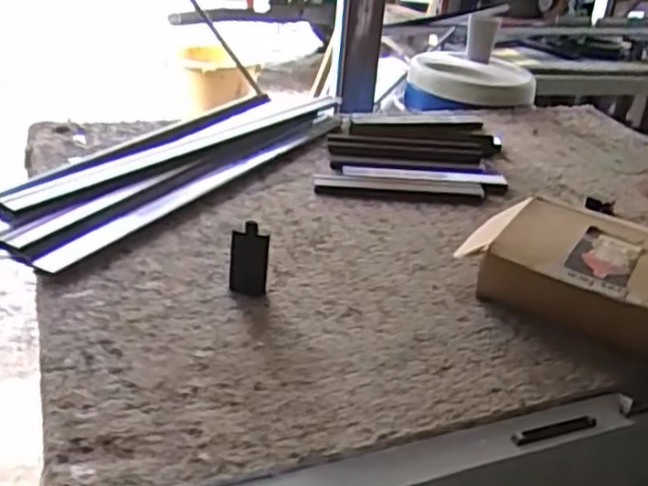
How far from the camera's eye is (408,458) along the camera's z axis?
2545mm

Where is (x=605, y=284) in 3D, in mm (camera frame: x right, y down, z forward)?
(334, 50, 850)

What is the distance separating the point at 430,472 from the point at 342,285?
182.6 centimetres

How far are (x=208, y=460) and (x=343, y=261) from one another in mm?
392

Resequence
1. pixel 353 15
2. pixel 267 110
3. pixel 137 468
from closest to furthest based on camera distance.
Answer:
pixel 137 468
pixel 267 110
pixel 353 15

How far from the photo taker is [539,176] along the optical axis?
130.3 cm

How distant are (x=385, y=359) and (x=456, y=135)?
2.288 feet

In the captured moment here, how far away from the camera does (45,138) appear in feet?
4.093

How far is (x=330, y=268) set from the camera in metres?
0.984

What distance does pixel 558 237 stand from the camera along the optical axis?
92.5 cm

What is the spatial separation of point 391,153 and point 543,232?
16.73 inches

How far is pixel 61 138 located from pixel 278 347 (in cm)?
63.5

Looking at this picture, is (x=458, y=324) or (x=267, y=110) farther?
(x=267, y=110)

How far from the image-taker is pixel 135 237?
3.313 ft

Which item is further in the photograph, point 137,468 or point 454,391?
point 454,391

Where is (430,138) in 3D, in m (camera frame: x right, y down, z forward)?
(0.202, -0.199, 1.384)

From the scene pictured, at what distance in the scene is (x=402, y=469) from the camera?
8.358ft

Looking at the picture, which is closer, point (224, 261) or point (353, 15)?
point (224, 261)

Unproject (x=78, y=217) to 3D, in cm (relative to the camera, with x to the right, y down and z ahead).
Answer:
(-32.8, -3.4, 101.2)

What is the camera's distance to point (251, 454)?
0.686m

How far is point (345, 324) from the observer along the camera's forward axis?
34.54 inches

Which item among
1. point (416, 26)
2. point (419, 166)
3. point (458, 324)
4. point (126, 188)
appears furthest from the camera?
point (416, 26)

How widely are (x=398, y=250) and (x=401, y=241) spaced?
28 millimetres
